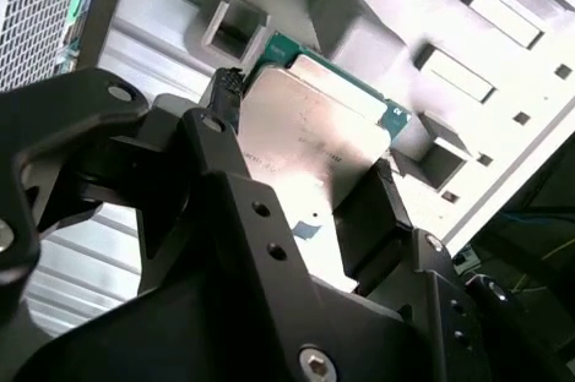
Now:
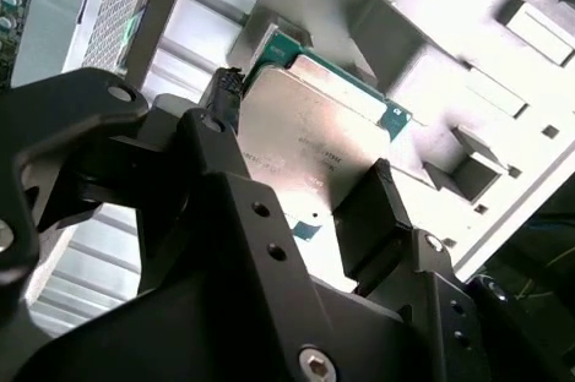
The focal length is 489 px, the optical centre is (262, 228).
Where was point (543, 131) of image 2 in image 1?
[514, 117]
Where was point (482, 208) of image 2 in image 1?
[453, 197]
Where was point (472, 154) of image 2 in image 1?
[436, 140]
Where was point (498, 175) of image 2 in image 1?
[463, 162]
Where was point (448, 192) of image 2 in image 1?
[415, 180]
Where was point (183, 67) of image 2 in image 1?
[137, 48]
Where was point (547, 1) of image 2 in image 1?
out of view
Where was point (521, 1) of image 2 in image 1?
out of view
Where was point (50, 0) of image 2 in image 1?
out of view
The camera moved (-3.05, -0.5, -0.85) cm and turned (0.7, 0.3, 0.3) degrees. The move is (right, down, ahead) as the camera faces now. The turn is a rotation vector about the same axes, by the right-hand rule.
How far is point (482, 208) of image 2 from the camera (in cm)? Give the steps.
Match in image 1: (453, 197)
Lens distortion: small
Without the rotation = (453, 197) rotated by (-0.7, -0.3, -0.3) degrees = (450, 202)
Shift in x = 450 - 482 = -32 px
Pixels from centre = 450 - 262 = 188 px
Depth = (focal length * move right - pixels from centre * move ahead) / shift = (489 * (-3.05) - 188 * (-0.85)) / (-32) = (-1491.45 - (-159.8)) / (-32) = -1331.65 / (-32) = 41.6 cm
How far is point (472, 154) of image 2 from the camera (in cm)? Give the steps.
Match in image 1: (436, 140)
Lens distortion: small
Without the rotation = (436, 140) rotated by (-0.7, -0.3, -0.3) degrees = (432, 145)
Shift in x = 432 - 472 = -40 px
Pixels from centre = 432 - 262 = 170 px
Depth = (focal length * move right - pixels from centre * move ahead) / shift = (489 * (-3.05) - 170 * (-0.85)) / (-40) = (-1491.45 - (-144.5)) / (-40) = -1346.95 / (-40) = 33.7 cm
